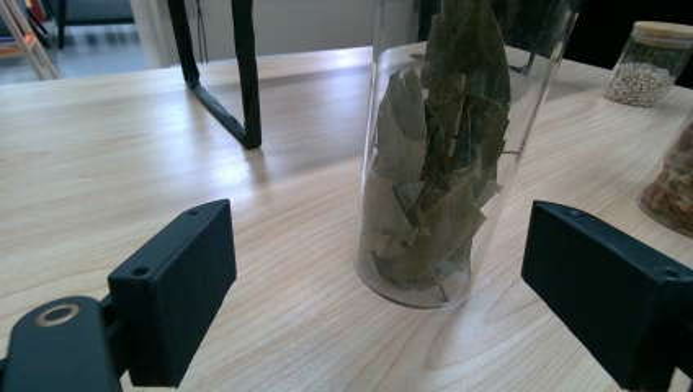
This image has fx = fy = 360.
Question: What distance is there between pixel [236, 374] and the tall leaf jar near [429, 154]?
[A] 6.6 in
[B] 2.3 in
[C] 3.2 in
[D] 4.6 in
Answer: [D] 4.6 in

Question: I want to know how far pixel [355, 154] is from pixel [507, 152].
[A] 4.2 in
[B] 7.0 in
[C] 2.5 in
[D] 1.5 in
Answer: [B] 7.0 in

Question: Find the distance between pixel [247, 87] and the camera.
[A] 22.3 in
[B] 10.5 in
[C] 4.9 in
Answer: [B] 10.5 in

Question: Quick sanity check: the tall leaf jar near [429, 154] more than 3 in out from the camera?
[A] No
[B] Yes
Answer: [B] Yes

